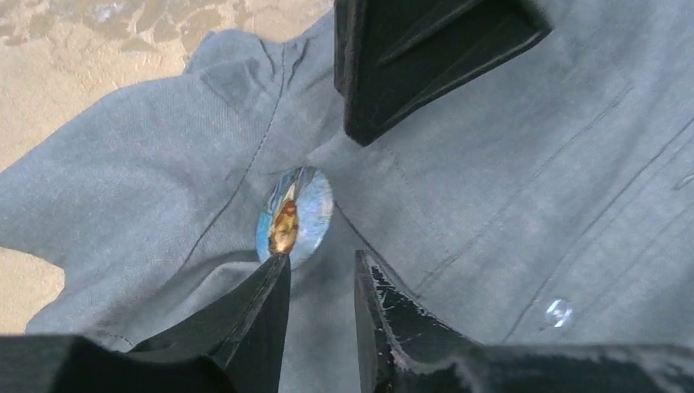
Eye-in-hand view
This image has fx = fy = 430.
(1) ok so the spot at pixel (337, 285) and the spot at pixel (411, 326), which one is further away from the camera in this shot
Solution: The spot at pixel (337, 285)
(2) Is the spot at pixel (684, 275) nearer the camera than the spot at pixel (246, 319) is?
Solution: No
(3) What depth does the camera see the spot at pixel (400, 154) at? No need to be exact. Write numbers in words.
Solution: Twenty centimetres
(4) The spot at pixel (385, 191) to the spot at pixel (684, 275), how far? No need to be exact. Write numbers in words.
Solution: Thirteen centimetres
